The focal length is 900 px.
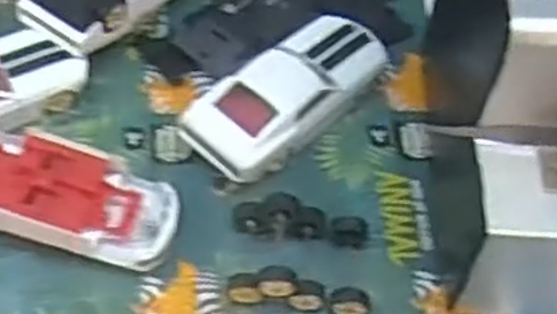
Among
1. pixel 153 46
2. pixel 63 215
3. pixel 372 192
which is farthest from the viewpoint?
pixel 153 46

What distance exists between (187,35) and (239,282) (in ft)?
0.57

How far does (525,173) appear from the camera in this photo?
420 mm

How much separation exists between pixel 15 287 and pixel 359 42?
0.24 m

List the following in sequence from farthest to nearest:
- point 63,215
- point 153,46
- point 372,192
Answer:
1. point 153,46
2. point 372,192
3. point 63,215

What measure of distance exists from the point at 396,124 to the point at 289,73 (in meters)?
0.08

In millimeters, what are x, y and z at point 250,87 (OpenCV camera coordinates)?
(-16, -38, 501)

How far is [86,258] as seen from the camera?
0.46 m

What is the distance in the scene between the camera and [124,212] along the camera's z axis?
18.40 inches

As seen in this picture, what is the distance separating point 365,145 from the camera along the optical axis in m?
0.53

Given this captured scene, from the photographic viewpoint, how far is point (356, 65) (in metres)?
0.53

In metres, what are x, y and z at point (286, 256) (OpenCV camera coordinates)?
(0.004, 0.052, 0.470)

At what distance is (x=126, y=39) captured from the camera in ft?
1.85

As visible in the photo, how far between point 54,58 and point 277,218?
0.552ft

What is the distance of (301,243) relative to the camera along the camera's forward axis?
0.47m

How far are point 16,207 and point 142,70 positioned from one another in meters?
0.14

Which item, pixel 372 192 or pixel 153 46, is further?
pixel 153 46

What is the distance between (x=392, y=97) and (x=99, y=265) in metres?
0.21

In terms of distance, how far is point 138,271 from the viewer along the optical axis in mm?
456

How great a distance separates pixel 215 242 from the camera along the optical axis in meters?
0.48

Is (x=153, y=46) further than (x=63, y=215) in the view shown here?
Yes

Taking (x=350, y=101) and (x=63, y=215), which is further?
(x=350, y=101)

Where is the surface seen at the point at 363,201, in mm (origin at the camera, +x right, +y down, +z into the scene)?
(46, 25, 496)
